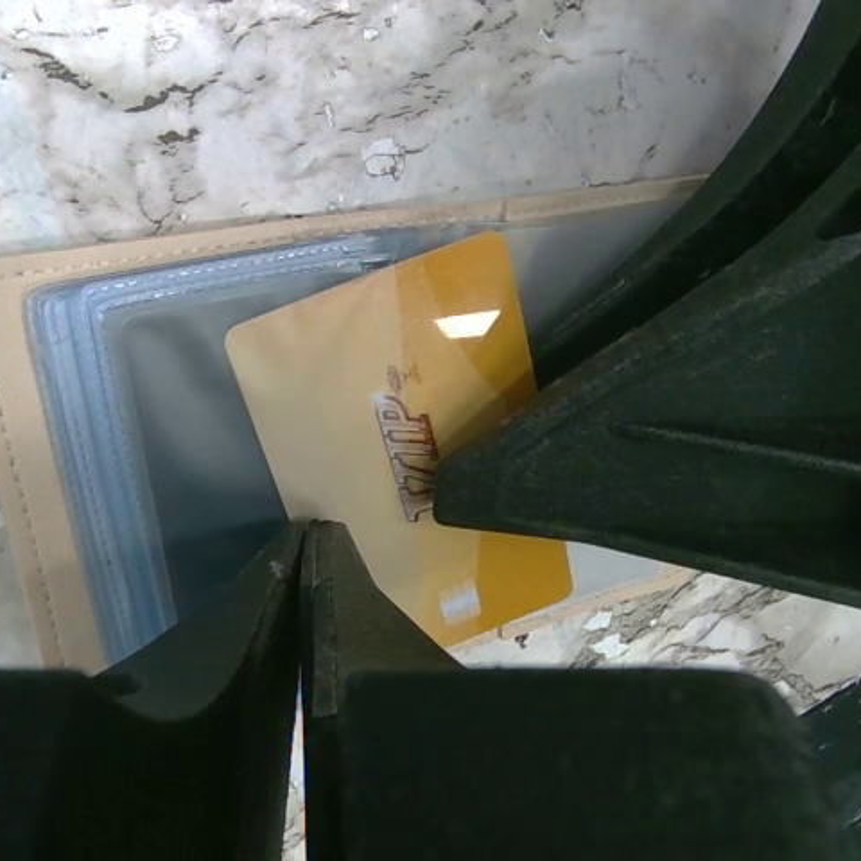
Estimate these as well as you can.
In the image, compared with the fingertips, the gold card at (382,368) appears higher.
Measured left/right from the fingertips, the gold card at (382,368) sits 1.5 centimeters right.
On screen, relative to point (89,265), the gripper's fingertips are lower.
